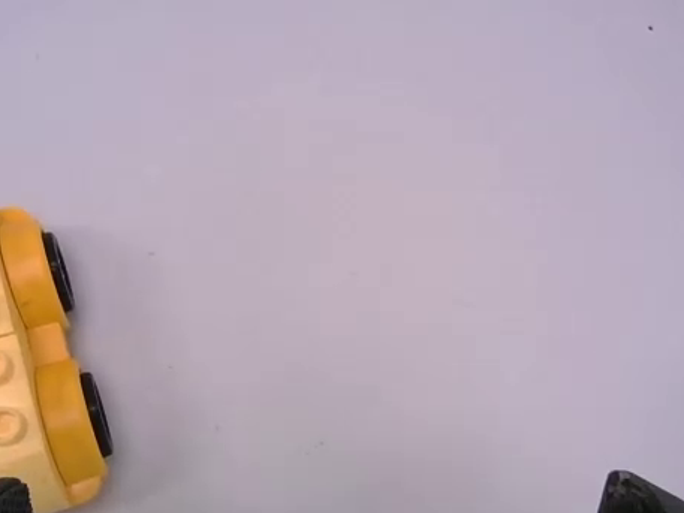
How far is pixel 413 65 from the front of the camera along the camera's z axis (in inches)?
11.06

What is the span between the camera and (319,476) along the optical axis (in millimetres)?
198

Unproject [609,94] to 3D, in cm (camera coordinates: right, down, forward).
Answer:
(13.7, -8.3, 31.3)

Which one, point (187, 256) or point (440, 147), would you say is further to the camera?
point (440, 147)

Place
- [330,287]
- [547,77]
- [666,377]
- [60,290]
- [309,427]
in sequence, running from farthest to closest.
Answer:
1. [547,77]
2. [666,377]
3. [330,287]
4. [309,427]
5. [60,290]

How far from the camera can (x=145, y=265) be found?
208 mm

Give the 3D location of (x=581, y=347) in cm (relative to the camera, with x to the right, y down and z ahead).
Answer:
(10.0, 3.9, 24.9)

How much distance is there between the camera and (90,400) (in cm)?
16.4

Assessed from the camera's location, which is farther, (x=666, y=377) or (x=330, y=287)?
(x=666, y=377)

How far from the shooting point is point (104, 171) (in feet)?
0.713

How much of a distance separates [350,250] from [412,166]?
0.051m

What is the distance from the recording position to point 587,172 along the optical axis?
0.288 metres

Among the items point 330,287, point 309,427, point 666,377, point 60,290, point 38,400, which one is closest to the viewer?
point 38,400

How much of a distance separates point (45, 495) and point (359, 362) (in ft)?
0.371

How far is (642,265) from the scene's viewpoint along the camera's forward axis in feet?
0.907

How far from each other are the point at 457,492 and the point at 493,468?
0.018 metres

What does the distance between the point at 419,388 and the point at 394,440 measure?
0.89 inches

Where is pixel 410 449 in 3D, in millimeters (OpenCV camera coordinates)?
(25, 70, 211)

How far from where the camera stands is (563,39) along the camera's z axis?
319 millimetres

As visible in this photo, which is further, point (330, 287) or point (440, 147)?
point (440, 147)

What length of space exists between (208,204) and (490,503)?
153mm

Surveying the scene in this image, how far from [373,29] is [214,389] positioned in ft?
0.601

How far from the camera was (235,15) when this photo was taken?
26.2 centimetres
